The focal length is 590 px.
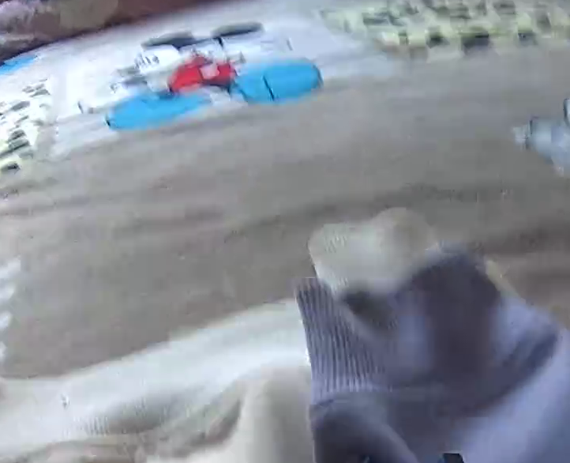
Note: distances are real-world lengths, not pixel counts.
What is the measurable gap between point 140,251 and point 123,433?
122 millimetres

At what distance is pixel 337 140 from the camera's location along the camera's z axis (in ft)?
1.202

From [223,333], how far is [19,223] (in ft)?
0.666

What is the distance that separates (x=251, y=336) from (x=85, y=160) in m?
0.257

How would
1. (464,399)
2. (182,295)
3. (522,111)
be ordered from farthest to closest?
1. (522,111)
2. (182,295)
3. (464,399)

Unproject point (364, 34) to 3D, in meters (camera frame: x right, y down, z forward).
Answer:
(0.075, -0.209, 0.595)

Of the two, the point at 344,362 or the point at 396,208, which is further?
the point at 396,208

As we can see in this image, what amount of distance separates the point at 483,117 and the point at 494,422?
269mm

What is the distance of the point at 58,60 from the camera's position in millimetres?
781

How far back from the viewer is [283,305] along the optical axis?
23.7 cm

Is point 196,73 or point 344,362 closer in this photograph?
point 344,362

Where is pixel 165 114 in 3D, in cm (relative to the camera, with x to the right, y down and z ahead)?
(-9.9, -9.6, 46.9)

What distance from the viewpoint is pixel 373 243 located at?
0.223 meters

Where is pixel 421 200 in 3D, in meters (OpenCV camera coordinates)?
(0.068, -0.016, 0.293)

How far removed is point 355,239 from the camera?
0.762 ft

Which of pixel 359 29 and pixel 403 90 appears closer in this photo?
pixel 403 90

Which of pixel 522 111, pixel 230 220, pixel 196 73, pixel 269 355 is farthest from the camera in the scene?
pixel 196 73

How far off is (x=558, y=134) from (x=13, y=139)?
18.02 inches

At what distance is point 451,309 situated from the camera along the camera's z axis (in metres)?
0.186

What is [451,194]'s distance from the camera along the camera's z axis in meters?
0.294

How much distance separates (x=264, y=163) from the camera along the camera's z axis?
353 mm

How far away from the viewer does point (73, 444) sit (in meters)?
0.178
